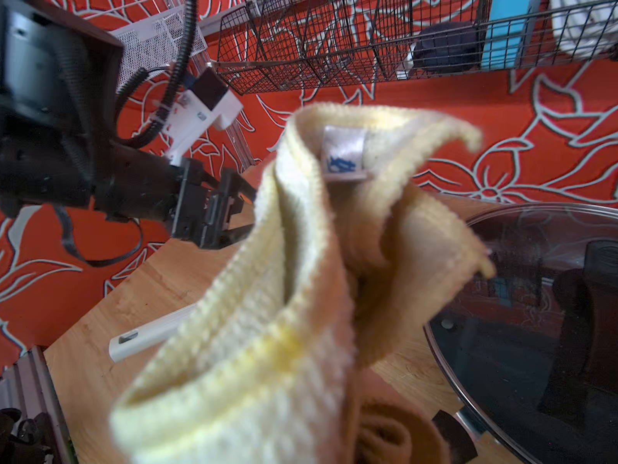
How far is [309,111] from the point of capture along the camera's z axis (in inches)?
3.37

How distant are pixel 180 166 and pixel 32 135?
10.1cm

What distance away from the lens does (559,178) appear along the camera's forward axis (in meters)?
0.443

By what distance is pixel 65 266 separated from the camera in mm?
617

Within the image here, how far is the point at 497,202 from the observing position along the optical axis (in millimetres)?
526

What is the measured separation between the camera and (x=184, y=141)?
0.260m

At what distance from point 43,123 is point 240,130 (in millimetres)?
741

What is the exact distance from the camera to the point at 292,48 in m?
0.562

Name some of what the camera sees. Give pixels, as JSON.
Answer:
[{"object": "pale yellow cloth", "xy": [302, 301]}]

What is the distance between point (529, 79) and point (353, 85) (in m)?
0.299

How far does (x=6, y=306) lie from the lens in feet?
1.819

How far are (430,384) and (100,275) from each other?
78.7 centimetres

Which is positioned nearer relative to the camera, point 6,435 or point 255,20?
point 6,435

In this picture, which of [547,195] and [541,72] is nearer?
[541,72]

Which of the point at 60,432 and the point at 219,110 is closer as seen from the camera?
the point at 219,110

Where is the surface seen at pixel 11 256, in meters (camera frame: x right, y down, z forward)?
(-0.639, 0.050, 0.544)

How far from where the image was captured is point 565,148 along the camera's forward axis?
41.4 centimetres

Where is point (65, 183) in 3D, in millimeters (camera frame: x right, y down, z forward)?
(-191, -36, 199)
